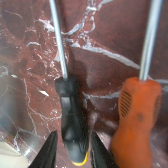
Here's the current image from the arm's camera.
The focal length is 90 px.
How far do you have to raise or lower the gripper, in its own frame, to point straight at the orange-handled screwdriver at pixel column 138, row 110, in cm? Answer in a sentence.
To line the gripper up with the orange-handled screwdriver at pixel column 138, row 110 in its own frame, it must move 4.9 centimetres up.
Before grasping the orange-handled screwdriver at pixel column 138, row 110, does the gripper need to go left? Write 1 for yes and 0 for no.
0
I want to know how far the orange-handled screwdriver at pixel column 138, row 110 is from the camera. Use cm. Answer in a sentence.
The photo places the orange-handled screwdriver at pixel column 138, row 110 at a depth of 5.7 centimetres.
